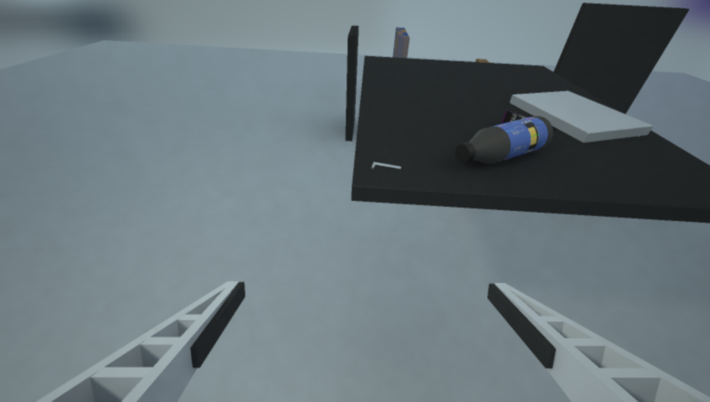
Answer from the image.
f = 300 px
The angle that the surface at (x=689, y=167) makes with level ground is 0 degrees.
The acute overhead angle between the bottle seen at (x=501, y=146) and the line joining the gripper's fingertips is 28 degrees.
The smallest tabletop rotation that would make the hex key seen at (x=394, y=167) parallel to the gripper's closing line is 15 degrees.
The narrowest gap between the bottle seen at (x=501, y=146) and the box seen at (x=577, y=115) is 119mm.
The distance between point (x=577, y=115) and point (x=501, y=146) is 320mm.
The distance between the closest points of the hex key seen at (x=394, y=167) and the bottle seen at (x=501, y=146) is 91mm.
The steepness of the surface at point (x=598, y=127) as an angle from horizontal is 2 degrees.
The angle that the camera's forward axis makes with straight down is 52 degrees.
